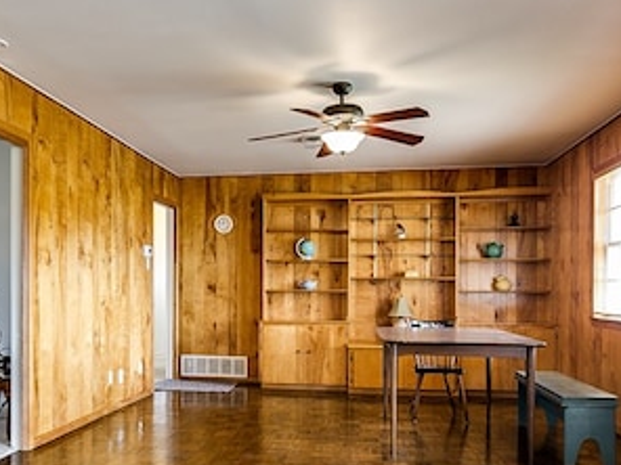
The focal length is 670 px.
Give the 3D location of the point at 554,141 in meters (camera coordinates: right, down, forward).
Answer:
(2.10, -0.77, 6.15)

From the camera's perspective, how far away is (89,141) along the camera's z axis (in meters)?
5.23

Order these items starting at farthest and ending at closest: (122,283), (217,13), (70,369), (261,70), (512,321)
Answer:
(512,321) → (122,283) → (70,369) → (261,70) → (217,13)

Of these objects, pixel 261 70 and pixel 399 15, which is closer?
pixel 399 15

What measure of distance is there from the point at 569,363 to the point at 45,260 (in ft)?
15.2

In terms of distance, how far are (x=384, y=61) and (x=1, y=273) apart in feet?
15.5

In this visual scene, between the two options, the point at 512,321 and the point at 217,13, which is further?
the point at 512,321

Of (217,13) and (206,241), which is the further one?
(206,241)

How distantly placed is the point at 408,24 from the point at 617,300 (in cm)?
310

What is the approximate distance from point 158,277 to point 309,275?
74.5 inches

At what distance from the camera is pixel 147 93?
4.45 metres

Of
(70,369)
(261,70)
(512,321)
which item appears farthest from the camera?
(512,321)

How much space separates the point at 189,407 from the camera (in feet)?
19.3

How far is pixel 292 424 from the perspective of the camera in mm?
5233

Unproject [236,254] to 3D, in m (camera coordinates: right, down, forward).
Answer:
(-0.87, 0.27, 7.69)

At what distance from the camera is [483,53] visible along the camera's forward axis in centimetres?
387

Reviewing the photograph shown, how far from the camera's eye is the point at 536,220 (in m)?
7.28

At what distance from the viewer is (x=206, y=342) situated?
7636mm

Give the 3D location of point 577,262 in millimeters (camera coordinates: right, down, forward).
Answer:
(2336, 290, 6153)

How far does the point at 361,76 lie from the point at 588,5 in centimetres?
134

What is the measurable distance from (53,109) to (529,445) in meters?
3.78

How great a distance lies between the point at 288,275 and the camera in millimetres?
7573

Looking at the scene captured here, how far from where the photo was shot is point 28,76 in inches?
160
